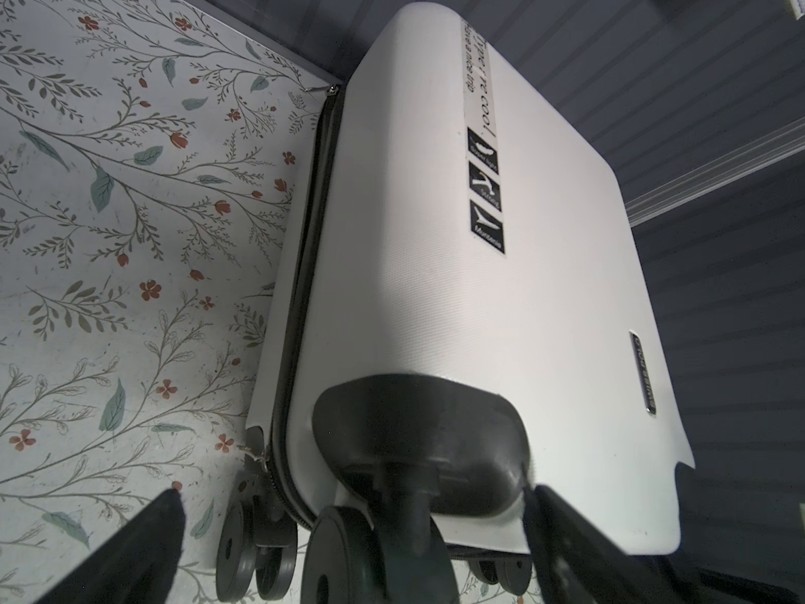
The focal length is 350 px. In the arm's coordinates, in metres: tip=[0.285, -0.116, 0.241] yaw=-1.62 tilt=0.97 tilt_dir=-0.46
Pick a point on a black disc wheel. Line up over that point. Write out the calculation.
Black disc wheel: at (238, 551)
Where the gripper would land: (207, 480)
Offset right in the image ≈ 0.017 m
Offset up in the image ≈ -0.038 m
Image right, in the arm's axes = (cos(yaw), sin(yaw)) = (cos(-1.62), sin(-1.62)) = (-0.049, -0.999)
Image up, in the arm's axes = (-sin(yaw), cos(yaw)) = (0.999, -0.049)
Move = offset right × image right + offset up × image up = 0.017 × (-0.049, -0.999) + (-0.038) × (0.999, -0.049) = (-0.039, -0.015) m
New position = tip + move = (0.285, -0.116) + (-0.039, -0.015) = (0.246, -0.131) m
Distance to move = √((-0.039)² + (-0.015)²) = 0.042 m
Lined up before the move (within 0.02 m)? 0.042 ≥ 0.02, so no
